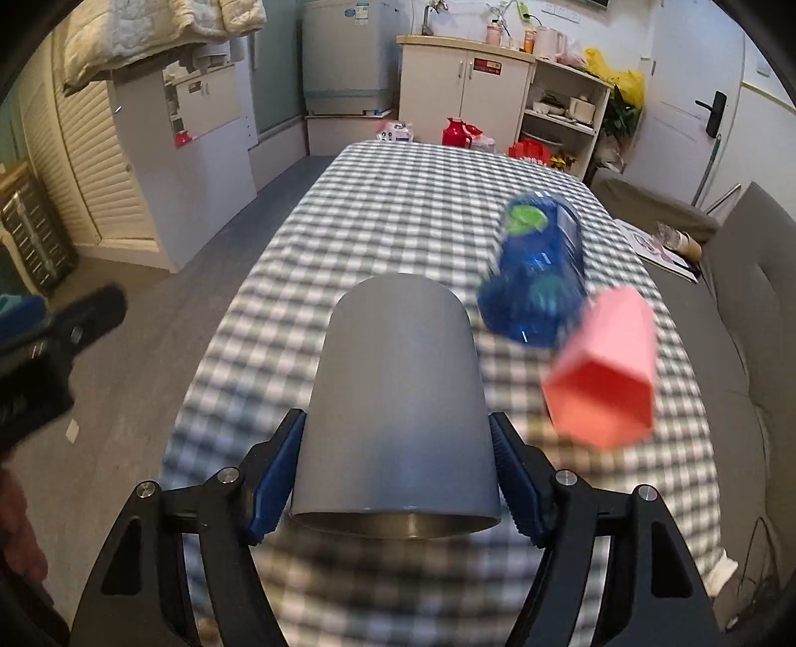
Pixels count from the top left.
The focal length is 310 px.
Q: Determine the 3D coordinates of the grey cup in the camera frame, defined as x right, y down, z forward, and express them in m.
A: 0.000, 0.032, 0.075
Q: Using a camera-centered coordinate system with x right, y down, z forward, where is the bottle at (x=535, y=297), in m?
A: 0.067, -0.018, 0.140
